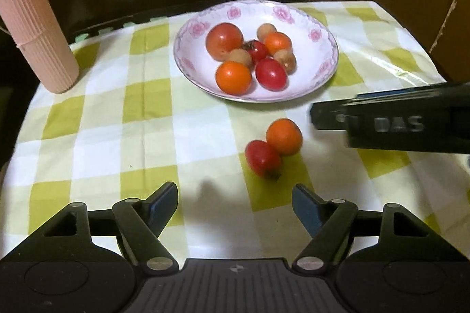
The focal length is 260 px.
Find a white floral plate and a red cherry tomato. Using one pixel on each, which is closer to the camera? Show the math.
White floral plate: pixel (314, 44), depth: about 29.2 cm
Red cherry tomato: pixel (270, 72), depth: about 24.7 cm
Compare the depths: 24.7 < 29.2
Closer: red cherry tomato
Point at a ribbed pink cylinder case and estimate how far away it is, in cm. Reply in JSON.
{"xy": [50, 56], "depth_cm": 23.4}
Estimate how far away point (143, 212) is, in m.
0.104
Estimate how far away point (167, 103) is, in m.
0.267
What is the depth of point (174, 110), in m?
0.261
